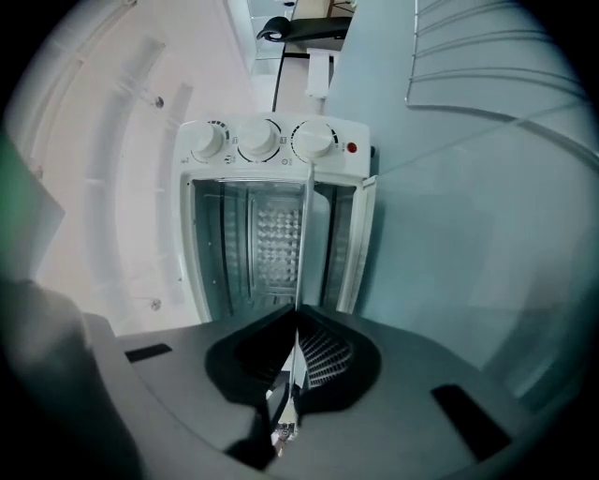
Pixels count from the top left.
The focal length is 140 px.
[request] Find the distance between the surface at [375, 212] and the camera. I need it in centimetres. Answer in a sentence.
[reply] Measured from the camera, the surface at [375, 212] is 17.5 cm away.
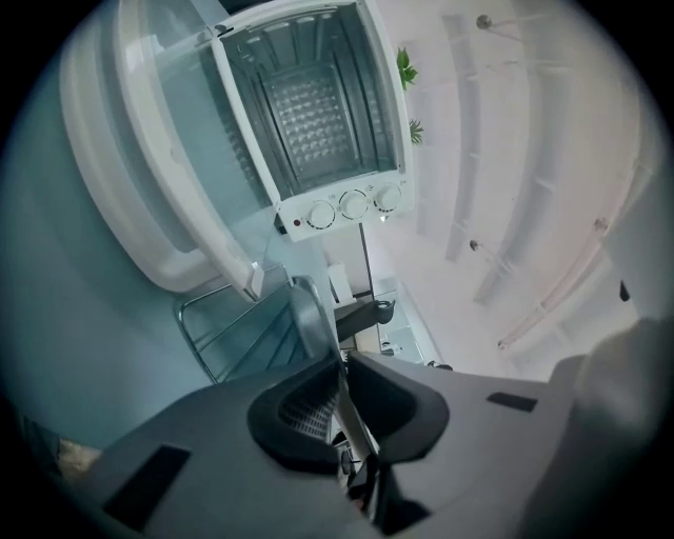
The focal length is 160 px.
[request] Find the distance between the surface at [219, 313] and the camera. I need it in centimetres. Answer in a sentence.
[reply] Measured from the camera, the surface at [219, 313] is 11.5 cm away.
